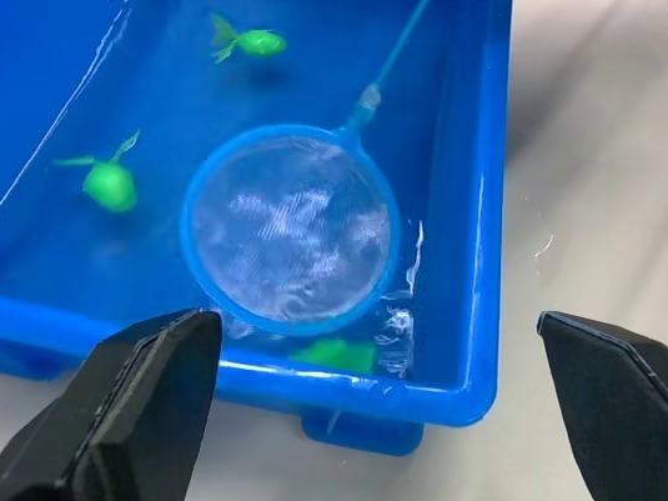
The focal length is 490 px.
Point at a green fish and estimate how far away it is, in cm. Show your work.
Pixel: (257, 43)
Edge pixels: (212, 38), (282, 38)
Size in the image = 282 - 212 = 70 px
Physical size: about 3.4 cm
Depth = focal length * physical size / size in the image = 490 * 3.4 / 70 = 23.8 cm
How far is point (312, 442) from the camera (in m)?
0.18
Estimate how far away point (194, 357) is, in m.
0.08
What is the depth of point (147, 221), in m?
0.19
